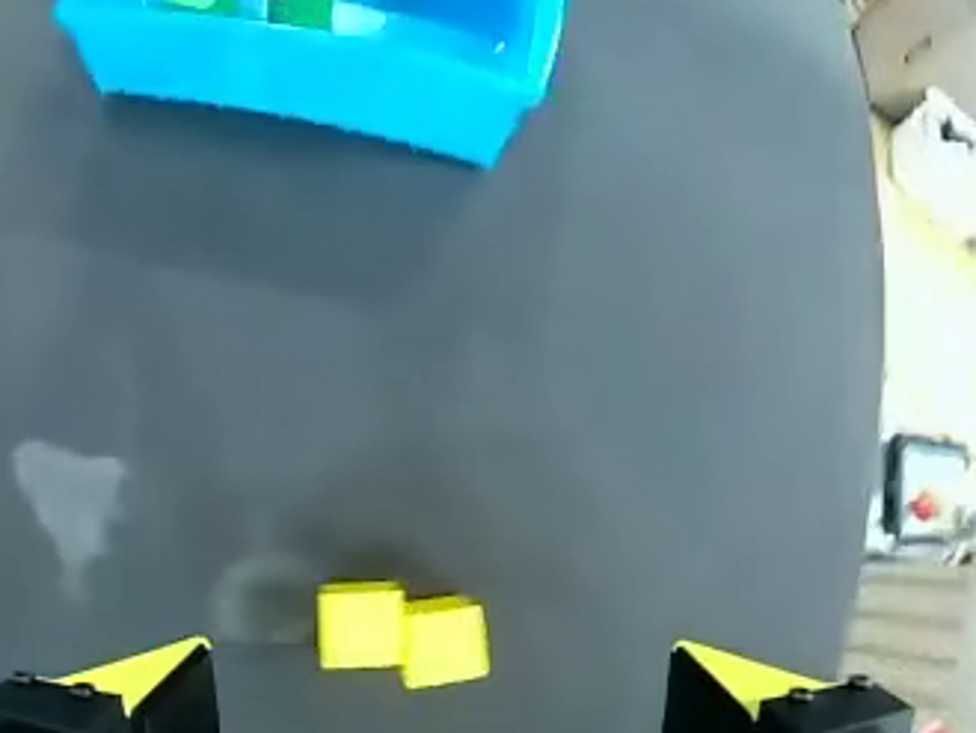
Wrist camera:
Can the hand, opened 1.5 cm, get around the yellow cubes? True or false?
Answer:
false
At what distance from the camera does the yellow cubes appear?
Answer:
roughly 23.0 cm
